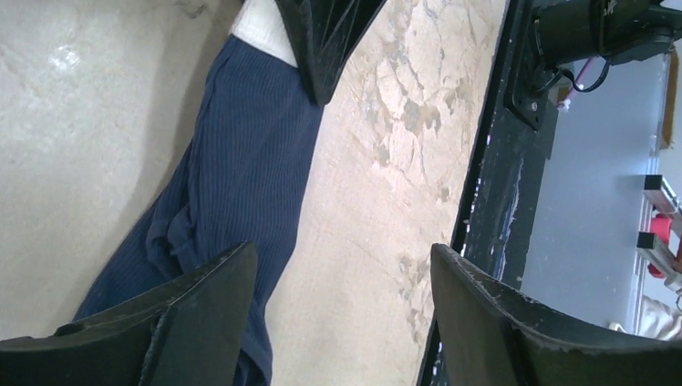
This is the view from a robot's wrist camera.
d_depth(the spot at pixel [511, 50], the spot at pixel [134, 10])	0.212 m
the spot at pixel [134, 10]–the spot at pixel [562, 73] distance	0.413 m
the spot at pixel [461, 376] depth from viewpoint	0.101 m
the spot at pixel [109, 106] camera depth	0.182 m
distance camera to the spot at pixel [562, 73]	0.416 m
